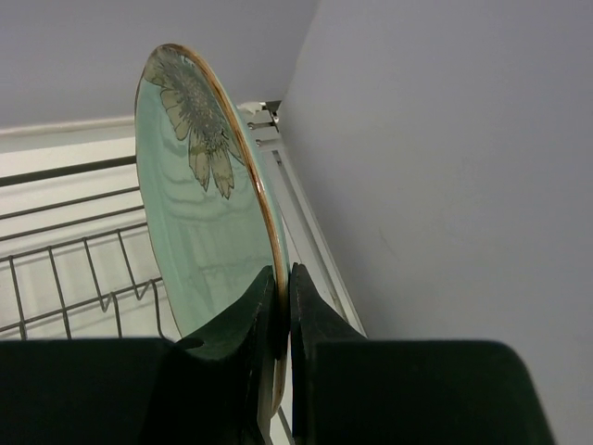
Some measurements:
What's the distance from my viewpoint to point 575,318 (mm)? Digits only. 225
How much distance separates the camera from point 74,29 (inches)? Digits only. 13
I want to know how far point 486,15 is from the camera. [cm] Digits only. 23
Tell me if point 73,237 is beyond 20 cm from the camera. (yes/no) Yes.
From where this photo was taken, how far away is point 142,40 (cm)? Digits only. 36
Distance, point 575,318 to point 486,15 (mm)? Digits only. 199
